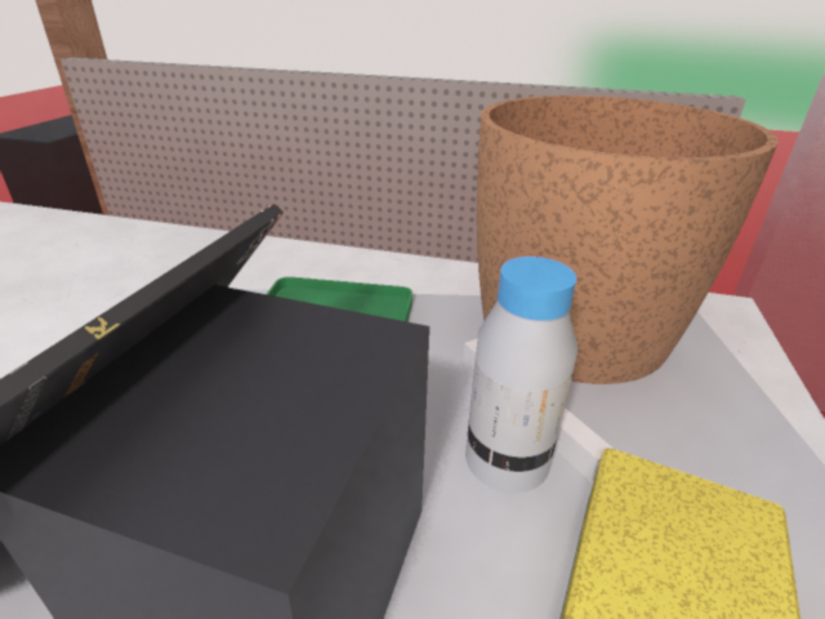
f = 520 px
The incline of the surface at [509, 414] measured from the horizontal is 90 degrees.
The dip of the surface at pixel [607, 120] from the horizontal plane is 89 degrees.
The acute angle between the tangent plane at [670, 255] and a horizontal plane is 86 degrees.
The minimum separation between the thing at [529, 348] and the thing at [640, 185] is 4.3 centimetres.
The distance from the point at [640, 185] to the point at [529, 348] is 9.7 centimetres.
